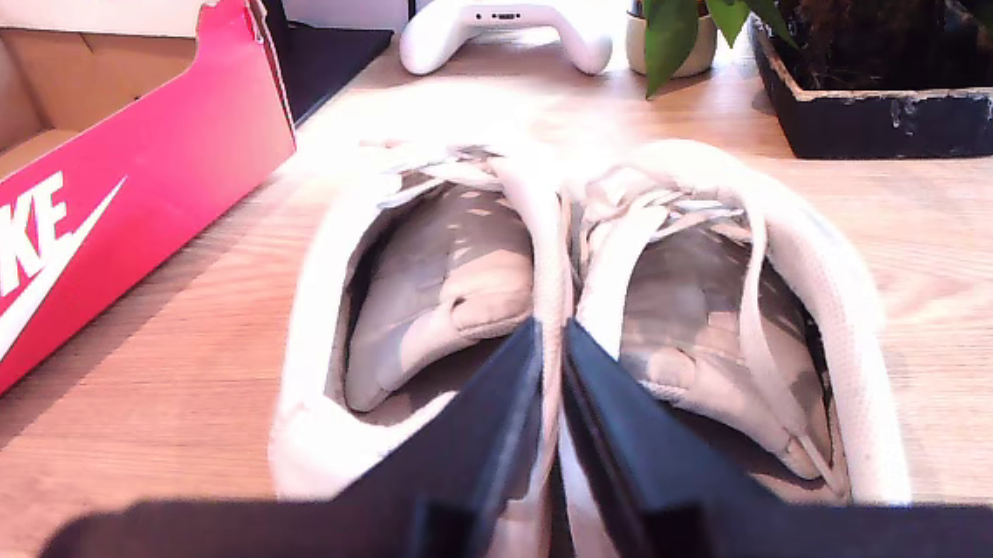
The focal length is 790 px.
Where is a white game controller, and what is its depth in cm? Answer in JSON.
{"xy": [482, 6], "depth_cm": 57.5}
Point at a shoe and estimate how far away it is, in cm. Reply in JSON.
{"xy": [726, 293], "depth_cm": 24.3}
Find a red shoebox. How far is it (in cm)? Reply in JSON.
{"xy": [130, 108], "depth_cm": 34.8}
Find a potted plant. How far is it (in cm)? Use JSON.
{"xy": [878, 67], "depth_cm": 47.8}
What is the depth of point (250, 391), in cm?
31.4
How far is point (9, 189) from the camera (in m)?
0.30
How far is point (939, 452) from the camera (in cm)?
26.6
